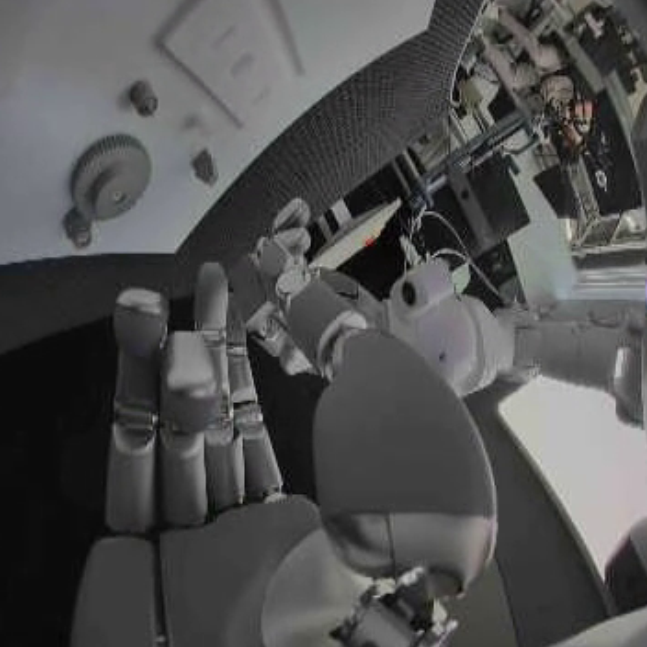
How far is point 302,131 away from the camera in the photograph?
275 mm

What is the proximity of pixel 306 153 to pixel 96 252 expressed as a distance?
285 mm

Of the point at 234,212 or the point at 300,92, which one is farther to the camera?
the point at 234,212

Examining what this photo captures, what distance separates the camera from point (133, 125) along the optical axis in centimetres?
11.4

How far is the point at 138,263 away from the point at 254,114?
0.199 metres

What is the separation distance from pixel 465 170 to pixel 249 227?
1179 mm

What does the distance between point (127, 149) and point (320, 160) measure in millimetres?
312

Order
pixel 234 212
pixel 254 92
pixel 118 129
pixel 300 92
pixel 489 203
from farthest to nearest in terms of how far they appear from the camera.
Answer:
1. pixel 489 203
2. pixel 234 212
3. pixel 300 92
4. pixel 254 92
5. pixel 118 129

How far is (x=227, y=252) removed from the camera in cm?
45.0

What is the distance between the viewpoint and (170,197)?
204mm

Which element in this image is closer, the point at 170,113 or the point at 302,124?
the point at 170,113

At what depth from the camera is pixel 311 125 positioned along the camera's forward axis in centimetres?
27.5

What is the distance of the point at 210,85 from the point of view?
5.17 inches

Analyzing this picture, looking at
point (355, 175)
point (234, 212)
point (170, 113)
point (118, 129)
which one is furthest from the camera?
point (355, 175)

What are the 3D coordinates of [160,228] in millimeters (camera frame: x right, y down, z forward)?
(-177, -90, 232)

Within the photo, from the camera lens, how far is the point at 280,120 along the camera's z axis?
8.90 inches

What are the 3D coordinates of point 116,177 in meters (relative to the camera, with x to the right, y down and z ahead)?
(-0.131, -0.083, 0.116)

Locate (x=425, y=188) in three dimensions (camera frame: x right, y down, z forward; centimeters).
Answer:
(47.8, -50.1, 105.8)

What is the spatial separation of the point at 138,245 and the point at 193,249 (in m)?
0.117

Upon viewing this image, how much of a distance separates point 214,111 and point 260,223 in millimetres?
282

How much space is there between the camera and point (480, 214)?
102.6cm

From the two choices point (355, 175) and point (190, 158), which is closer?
point (190, 158)

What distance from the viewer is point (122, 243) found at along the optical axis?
0.195 m
